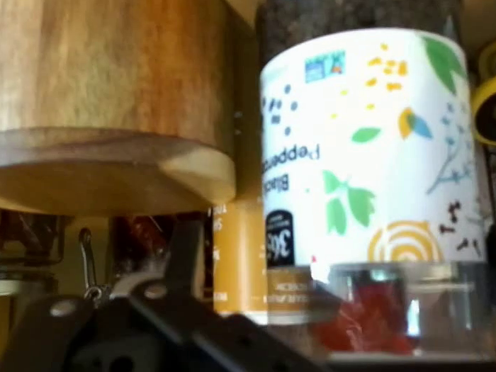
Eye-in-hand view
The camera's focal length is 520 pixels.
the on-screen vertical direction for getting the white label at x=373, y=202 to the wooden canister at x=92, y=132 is up
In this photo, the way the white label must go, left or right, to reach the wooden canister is left.
